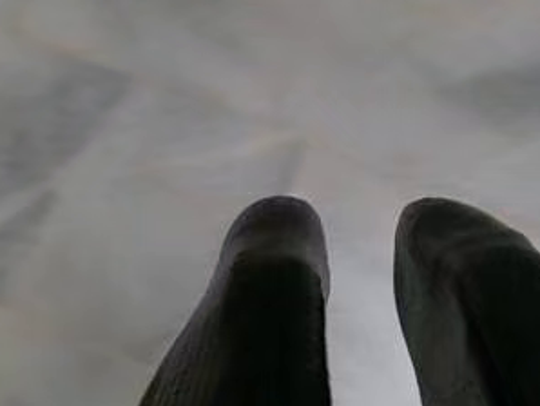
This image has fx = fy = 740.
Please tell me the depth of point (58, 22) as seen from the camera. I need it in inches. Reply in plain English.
The camera is 29 inches from point (58, 22).
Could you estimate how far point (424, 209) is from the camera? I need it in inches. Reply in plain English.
It's roughly 4 inches from the lens.
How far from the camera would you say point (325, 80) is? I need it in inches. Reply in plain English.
The camera is 28 inches from point (325, 80).
